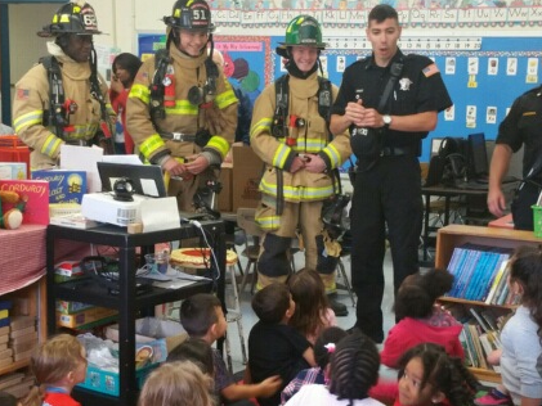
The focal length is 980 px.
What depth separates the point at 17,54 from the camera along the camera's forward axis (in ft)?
36.9

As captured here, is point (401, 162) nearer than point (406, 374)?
No

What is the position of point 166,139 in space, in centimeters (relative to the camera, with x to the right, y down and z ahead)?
(-65, -40, 613)

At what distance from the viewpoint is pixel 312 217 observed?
607cm

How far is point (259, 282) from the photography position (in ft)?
20.1

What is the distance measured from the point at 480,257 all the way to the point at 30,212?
7.59ft

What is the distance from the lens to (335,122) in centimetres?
572

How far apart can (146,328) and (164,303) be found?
243mm

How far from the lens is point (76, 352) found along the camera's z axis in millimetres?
3680

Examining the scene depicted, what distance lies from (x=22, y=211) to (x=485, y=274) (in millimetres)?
2371

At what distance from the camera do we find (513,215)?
5.43 metres

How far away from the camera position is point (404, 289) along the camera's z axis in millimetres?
4234

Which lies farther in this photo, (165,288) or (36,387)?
(165,288)

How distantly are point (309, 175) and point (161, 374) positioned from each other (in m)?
2.87

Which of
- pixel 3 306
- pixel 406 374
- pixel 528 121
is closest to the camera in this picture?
pixel 406 374

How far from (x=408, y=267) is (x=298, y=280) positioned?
4.70ft

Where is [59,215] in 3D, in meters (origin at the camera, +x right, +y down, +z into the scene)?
(-1.05, 0.06, 4.84)

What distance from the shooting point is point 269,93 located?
601 cm

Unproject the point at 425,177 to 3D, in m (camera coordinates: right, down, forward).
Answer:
(1.31, -0.21, 8.30)

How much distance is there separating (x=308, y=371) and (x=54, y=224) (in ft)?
4.65

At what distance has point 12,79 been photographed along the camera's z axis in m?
11.1

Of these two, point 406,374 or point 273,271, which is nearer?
point 406,374

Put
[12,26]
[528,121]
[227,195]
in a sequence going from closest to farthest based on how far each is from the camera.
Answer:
1. [528,121]
2. [227,195]
3. [12,26]
